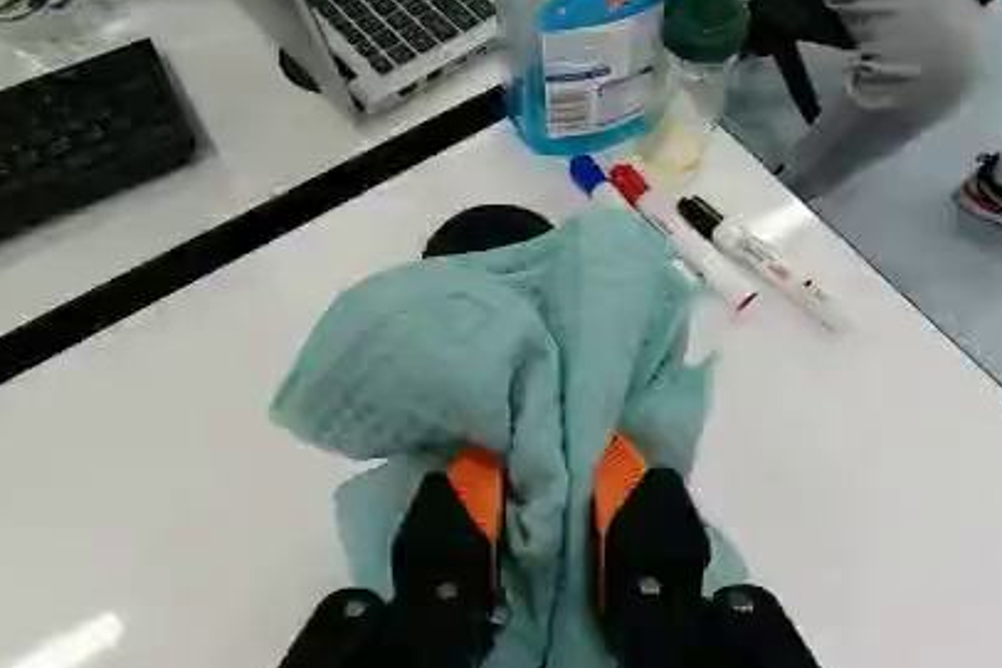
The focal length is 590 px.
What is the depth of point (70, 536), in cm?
30.0
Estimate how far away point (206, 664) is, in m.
0.277
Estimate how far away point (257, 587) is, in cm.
29.0
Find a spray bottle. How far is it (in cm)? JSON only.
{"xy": [593, 20], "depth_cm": 30.6}
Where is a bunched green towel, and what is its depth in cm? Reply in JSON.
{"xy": [551, 343], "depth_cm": 13.3}
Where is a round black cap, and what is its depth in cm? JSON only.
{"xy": [482, 228], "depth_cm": 37.3}
